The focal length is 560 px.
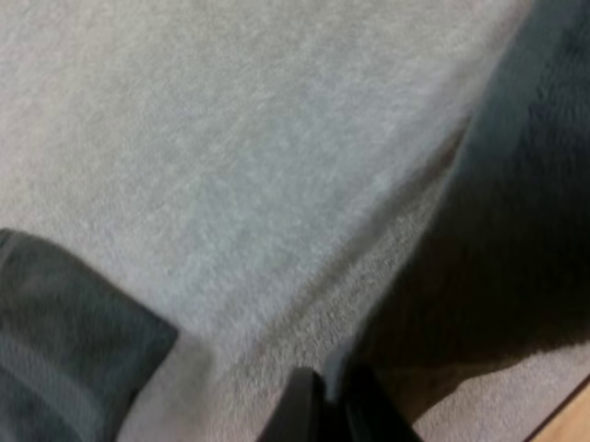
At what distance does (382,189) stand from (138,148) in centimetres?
17.6

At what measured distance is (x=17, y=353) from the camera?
1.284 feet

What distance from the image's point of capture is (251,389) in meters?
0.385

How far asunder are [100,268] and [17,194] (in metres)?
0.089

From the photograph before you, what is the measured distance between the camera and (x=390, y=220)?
14.04 inches

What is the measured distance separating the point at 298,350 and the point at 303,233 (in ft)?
0.257

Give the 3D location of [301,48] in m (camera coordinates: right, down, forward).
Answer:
(-0.003, -0.120, 0.370)

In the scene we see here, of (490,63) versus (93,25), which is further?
(93,25)

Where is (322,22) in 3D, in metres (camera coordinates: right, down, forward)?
(0.011, -0.136, 0.367)

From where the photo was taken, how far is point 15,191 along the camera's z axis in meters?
0.429

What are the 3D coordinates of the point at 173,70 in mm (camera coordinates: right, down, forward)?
(-92, -112, 394)

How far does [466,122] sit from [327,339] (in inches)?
6.37

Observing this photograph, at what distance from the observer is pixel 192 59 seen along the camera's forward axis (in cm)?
39.0

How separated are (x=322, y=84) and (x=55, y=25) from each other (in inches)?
8.20

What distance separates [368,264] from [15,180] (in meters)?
0.275

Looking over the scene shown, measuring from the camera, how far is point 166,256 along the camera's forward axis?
0.399 metres

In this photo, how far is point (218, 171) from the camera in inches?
15.25

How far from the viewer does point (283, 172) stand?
375 millimetres

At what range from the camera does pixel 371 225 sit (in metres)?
0.360

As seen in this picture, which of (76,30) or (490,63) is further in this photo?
(76,30)
